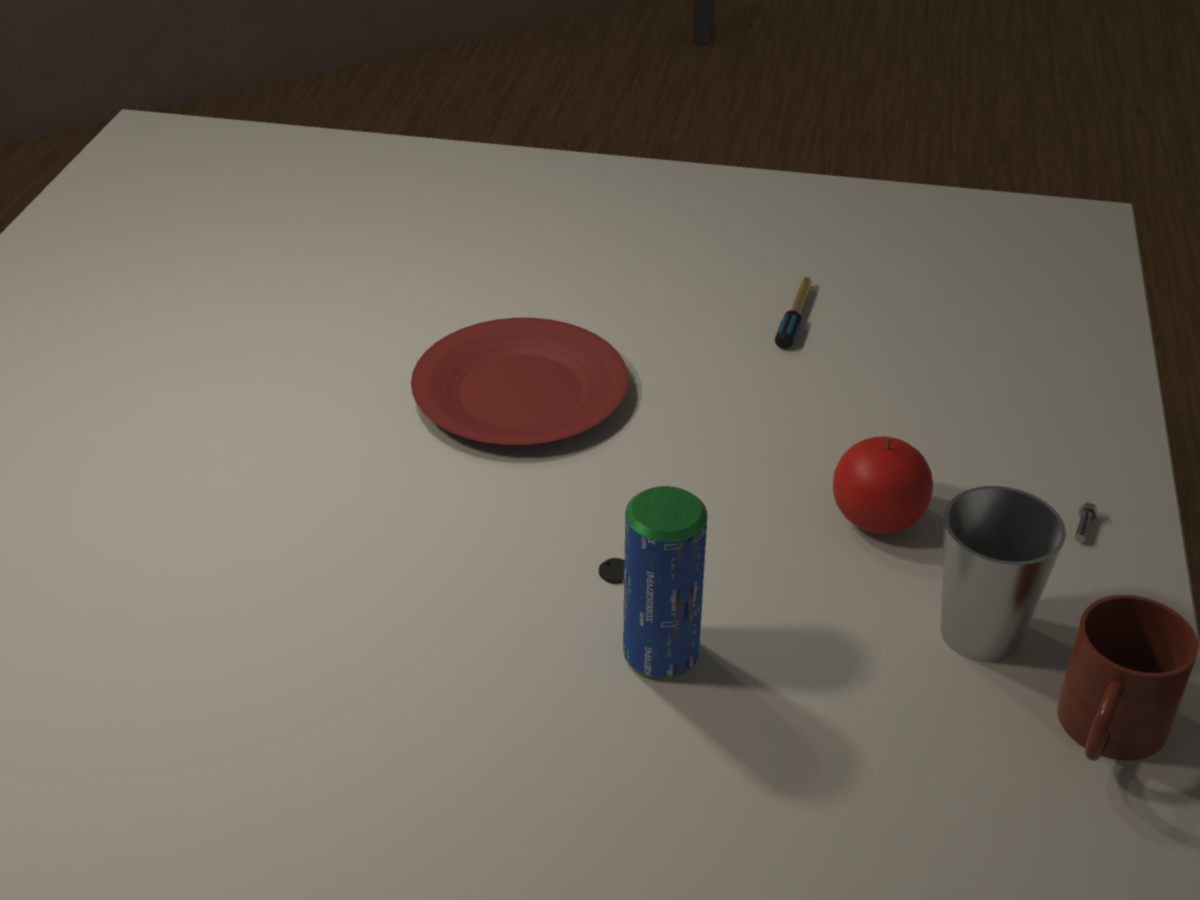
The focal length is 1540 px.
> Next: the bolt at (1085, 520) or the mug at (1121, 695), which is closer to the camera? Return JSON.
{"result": "mug"}
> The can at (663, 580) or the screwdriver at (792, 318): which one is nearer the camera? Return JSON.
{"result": "can"}
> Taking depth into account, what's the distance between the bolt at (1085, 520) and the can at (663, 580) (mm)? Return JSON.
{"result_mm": 374}
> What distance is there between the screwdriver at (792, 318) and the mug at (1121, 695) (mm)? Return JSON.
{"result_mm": 521}
